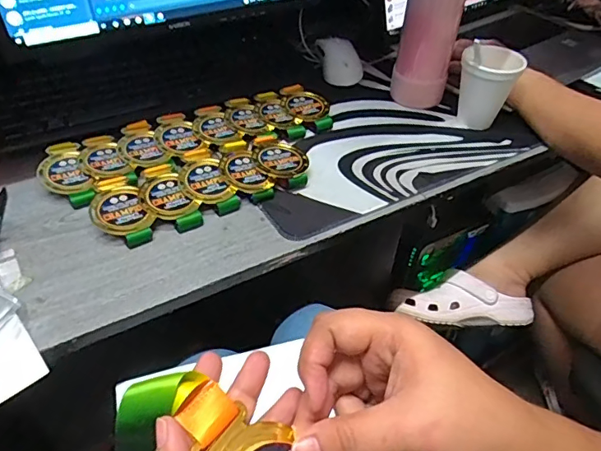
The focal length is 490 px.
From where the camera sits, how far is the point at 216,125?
2.044 ft

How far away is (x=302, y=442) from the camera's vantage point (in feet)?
0.796

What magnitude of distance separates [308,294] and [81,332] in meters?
0.409

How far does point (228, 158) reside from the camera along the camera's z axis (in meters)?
0.564

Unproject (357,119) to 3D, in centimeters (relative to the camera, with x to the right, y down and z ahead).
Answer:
(7.8, -14.6, 68.1)

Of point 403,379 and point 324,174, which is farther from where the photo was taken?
point 324,174

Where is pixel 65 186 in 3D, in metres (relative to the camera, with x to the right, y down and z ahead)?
(-0.255, -0.042, 0.533)

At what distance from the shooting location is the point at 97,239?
49.9 cm

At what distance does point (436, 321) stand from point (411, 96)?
0.337m

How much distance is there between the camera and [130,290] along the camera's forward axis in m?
0.453

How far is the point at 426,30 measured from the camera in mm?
695

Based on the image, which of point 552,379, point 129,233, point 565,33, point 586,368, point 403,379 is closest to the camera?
point 403,379

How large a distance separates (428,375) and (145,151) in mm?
449

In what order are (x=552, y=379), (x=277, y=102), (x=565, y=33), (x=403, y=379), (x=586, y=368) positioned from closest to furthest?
(x=403, y=379)
(x=277, y=102)
(x=586, y=368)
(x=565, y=33)
(x=552, y=379)

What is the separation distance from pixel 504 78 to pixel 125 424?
566 mm

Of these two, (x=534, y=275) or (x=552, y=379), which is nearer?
(x=534, y=275)

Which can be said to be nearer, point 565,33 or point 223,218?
point 223,218

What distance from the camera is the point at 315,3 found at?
78.3 centimetres

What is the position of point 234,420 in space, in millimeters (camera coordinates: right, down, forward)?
(-33, 97, 247)

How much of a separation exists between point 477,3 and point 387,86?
331mm

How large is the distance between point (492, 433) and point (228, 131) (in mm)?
473

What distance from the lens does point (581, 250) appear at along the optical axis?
78.2cm

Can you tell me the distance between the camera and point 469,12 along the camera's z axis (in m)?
0.901
